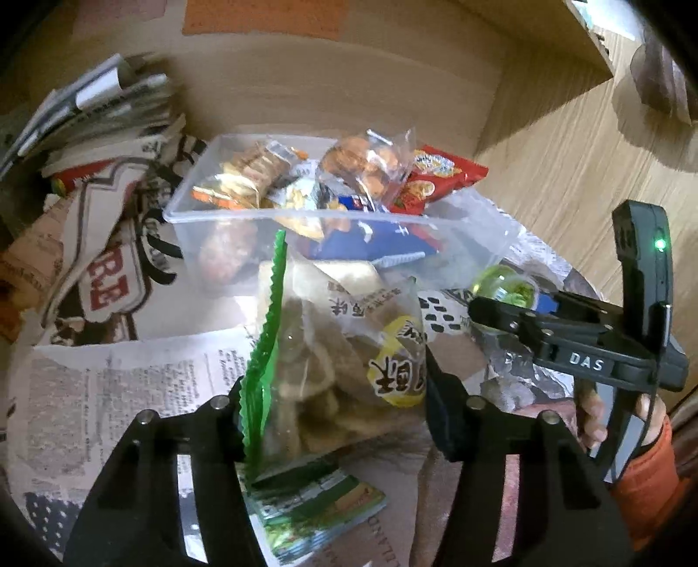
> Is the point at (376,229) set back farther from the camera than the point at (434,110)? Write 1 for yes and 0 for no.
0
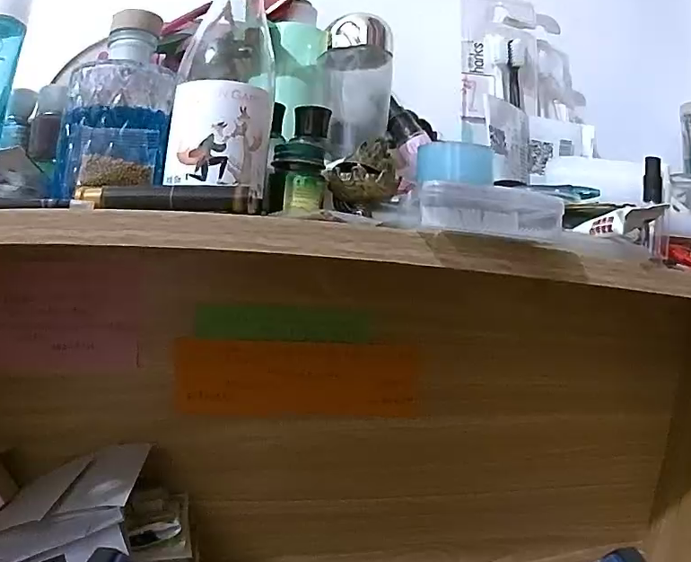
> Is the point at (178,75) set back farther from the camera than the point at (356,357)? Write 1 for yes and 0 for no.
0
